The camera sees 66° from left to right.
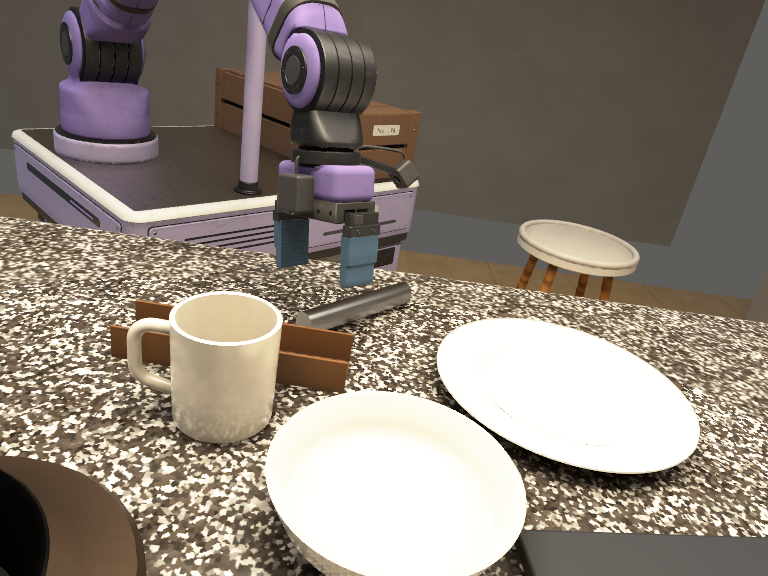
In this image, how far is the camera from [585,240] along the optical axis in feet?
6.940

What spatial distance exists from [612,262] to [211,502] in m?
1.747

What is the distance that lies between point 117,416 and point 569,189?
4.264 meters

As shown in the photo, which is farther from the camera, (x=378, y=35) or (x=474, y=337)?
(x=378, y=35)

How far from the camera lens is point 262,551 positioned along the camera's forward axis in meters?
0.384

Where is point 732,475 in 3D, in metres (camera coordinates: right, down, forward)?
(0.316, 0.170, 0.531)

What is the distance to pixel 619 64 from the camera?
397.5 cm

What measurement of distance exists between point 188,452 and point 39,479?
0.328 feet

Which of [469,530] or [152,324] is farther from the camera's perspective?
[152,324]

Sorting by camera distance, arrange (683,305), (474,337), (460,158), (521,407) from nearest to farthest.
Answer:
1. (521,407)
2. (474,337)
3. (683,305)
4. (460,158)

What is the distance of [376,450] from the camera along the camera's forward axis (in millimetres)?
466

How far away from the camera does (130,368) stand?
47.5 cm

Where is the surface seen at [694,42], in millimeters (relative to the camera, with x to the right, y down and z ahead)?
(2076, -1641, 3918)

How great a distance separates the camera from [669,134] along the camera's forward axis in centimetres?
417.6

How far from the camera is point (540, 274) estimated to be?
3.584m

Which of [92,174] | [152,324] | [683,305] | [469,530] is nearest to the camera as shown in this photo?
[469,530]

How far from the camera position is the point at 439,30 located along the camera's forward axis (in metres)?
3.882

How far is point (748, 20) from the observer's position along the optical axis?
3862 mm

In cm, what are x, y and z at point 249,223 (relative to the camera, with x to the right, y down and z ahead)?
(-24.3, -11.7, 106.1)

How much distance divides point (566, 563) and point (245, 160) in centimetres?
86.5

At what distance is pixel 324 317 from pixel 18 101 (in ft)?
14.540

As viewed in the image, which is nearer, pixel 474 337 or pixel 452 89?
pixel 474 337

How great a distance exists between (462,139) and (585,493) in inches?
154.50
